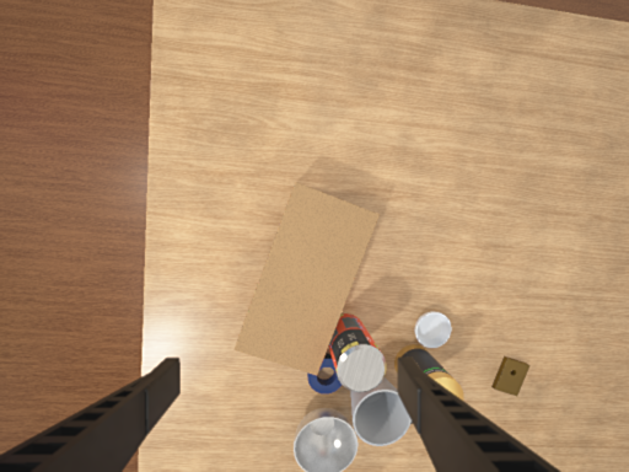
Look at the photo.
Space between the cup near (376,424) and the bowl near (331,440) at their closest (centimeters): 1.1 centimeters
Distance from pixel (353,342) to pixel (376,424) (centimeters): 18.6 centimeters
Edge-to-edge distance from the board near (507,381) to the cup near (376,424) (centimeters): 19.3 centimeters
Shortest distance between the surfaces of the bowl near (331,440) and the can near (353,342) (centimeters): 8.4 centimeters
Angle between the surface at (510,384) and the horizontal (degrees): 0°
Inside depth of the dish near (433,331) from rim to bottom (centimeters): 1.4 centimeters
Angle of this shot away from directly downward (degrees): 8°
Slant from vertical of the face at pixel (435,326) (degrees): 88°
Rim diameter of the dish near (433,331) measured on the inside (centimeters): 5.8 centimeters
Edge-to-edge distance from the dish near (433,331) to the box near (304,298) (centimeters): 14.5 centimeters
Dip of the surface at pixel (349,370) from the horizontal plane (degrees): 0°
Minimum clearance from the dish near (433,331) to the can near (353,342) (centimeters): 8.4 centimeters
